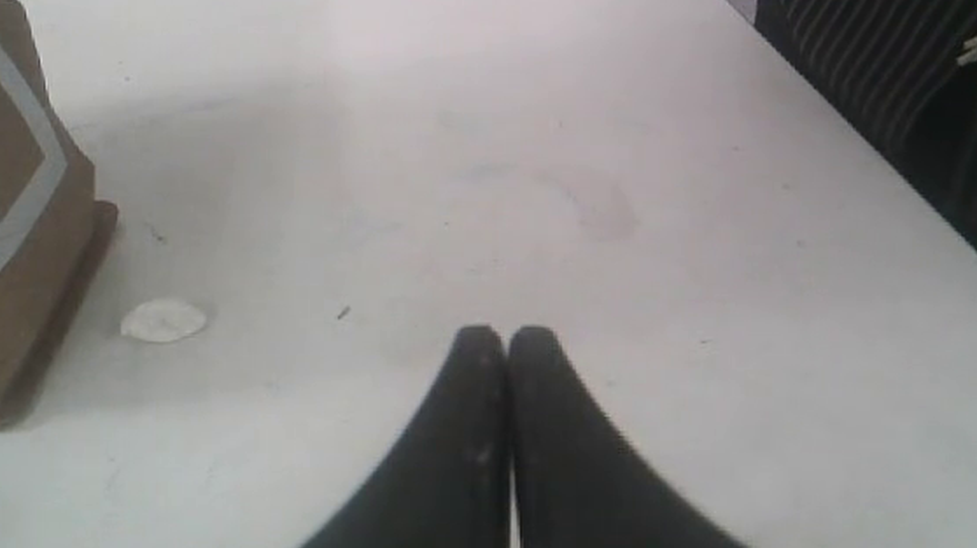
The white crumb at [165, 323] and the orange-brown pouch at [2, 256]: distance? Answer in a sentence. It comes to 6.6 cm.
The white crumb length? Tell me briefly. 3.5 cm or so.
